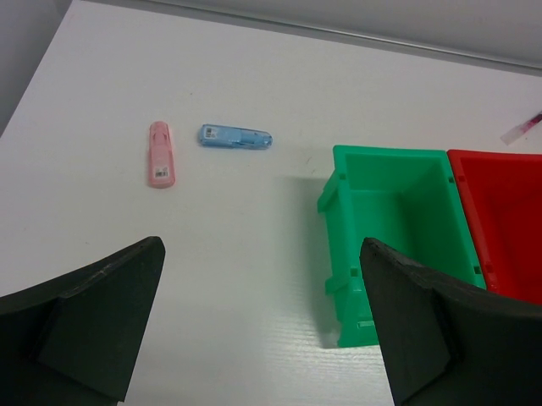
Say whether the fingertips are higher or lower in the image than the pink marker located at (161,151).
Lower
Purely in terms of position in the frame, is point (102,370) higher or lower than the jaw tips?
Lower
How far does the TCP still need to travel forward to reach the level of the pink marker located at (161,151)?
0.197 m
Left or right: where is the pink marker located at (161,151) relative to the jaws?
Left
